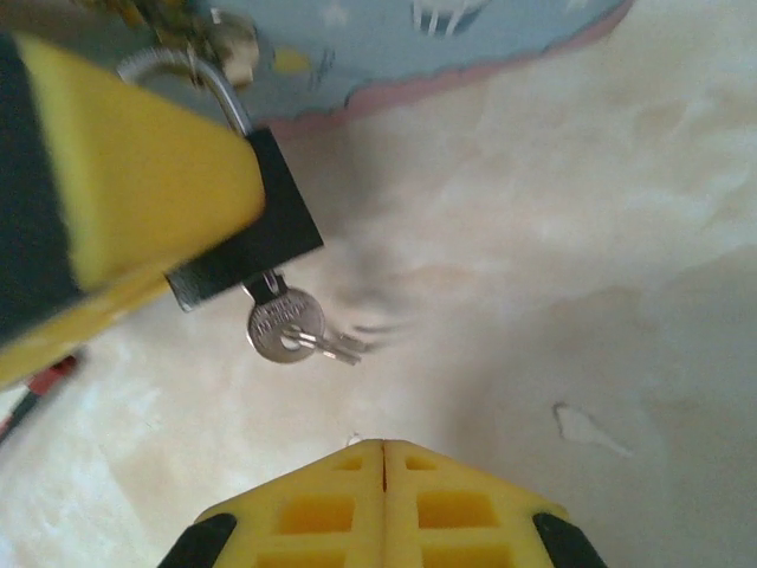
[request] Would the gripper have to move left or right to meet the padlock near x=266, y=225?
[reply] Left.
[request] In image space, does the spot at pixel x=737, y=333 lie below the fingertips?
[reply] No.
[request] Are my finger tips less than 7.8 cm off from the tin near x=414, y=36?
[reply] No.
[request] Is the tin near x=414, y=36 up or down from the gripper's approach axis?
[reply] Up.
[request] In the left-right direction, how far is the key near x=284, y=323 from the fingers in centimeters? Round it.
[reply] 2 cm to the left.
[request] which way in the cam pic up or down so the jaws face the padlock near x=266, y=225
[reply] Up.
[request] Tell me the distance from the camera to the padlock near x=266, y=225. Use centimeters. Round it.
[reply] 10 cm.
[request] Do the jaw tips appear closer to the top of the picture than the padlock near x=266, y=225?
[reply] No.
